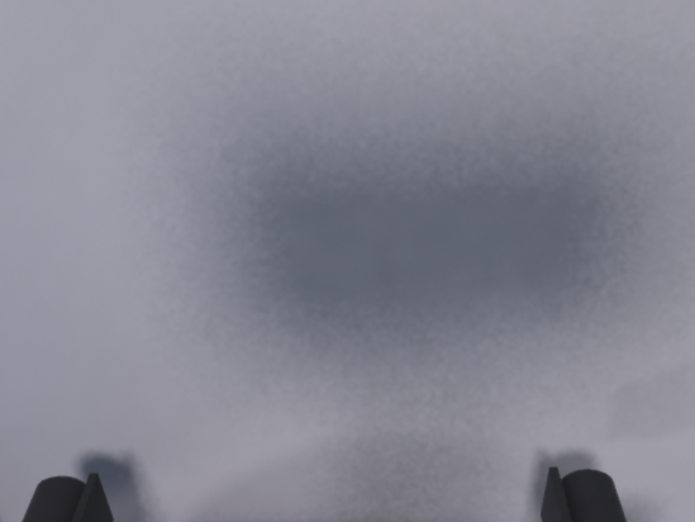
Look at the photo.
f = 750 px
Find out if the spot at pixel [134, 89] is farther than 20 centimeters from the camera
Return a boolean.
false
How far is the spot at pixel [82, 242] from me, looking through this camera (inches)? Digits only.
5
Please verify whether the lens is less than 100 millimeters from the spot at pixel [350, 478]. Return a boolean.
false
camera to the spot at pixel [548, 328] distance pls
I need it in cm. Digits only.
14
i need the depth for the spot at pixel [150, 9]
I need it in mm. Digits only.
108
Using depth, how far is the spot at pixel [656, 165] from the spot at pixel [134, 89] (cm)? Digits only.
8
